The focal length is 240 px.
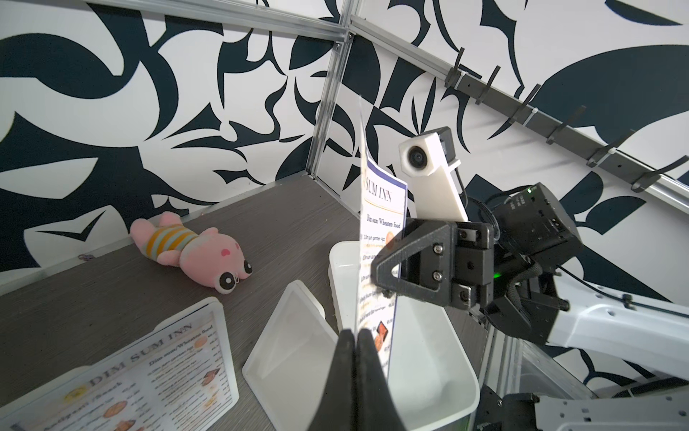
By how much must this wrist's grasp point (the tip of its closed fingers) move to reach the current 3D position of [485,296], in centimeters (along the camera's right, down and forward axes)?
(10.1, 1.2, 8.5)

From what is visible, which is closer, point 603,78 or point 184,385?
point 184,385

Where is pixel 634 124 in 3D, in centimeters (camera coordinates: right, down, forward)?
(48.4, -13.2, 40.9)

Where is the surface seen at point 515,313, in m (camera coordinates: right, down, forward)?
(0.170, 0.103, 0.250)

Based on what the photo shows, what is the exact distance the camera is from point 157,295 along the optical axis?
442 mm

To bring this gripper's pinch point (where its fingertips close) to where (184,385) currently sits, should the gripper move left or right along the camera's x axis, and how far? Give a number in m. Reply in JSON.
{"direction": "left", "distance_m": 0.198}

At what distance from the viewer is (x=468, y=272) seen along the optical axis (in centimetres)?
18.6

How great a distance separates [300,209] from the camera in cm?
72.7

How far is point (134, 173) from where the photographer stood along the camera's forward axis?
1.532ft

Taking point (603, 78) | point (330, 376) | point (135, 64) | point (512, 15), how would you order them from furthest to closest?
point (512, 15)
point (603, 78)
point (135, 64)
point (330, 376)

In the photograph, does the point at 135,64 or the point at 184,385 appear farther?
the point at 135,64

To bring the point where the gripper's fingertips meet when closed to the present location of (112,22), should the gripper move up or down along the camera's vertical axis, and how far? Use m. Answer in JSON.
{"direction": "up", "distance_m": 0.293}

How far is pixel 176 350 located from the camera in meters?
0.259

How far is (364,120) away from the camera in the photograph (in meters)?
0.729

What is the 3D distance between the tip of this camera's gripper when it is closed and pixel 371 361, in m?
0.021

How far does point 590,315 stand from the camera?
237mm

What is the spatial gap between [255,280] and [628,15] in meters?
0.790

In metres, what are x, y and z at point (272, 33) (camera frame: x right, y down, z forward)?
(-0.169, -0.351, 0.521)

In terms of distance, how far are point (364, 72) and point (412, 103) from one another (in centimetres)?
16.8

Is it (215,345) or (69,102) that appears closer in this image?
(215,345)

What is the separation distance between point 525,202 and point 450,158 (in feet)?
0.291

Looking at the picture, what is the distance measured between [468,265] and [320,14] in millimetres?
631

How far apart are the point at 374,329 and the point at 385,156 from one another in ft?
2.005

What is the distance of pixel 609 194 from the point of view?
1.501 ft

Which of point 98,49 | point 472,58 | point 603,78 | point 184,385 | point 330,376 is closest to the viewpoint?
point 330,376

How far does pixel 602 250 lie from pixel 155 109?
0.910 metres

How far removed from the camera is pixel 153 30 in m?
0.375
